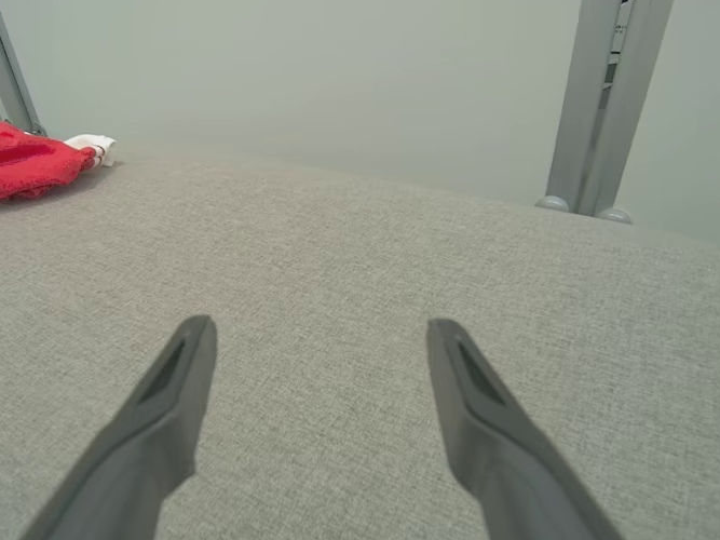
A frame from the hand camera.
**Tell me which of the point at x=308, y=31 and the point at x=7, y=472 sits nearer to the lens.**
The point at x=7, y=472 is nearer.

**Work out whether the point at x=254, y=455 or the point at x=612, y=191 is the more distant one.**
The farther one is the point at x=612, y=191.

**Along the viewing direction, how far away is the point at x=337, y=69?**
69.7 cm from the camera.

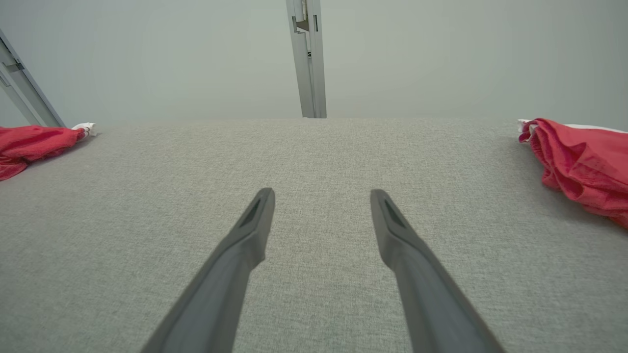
**Tell me which of the point at x=340, y=280 and the point at x=53, y=84 sits nearer to the lens.**
The point at x=340, y=280 is nearer.

**Work out whether the point at x=576, y=175 or the point at x=76, y=66 is the more distant one.**
The farther one is the point at x=76, y=66.

**Along the viewing direction, how far away is the point at x=131, y=284?**
18.9 cm from the camera.

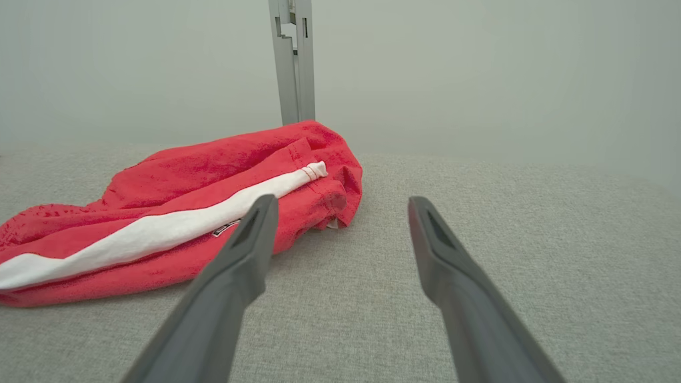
**Tell me which of the point at x=338, y=249 and the point at x=146, y=66 sits nearer to the lens.**
The point at x=338, y=249 is nearer.

**Work out whether the point at x=625, y=268 or the point at x=468, y=192 is the more distant one.**
The farther one is the point at x=468, y=192.

**Along the viewing direction, how far away is the point at x=247, y=199?**
24.9 cm from the camera.

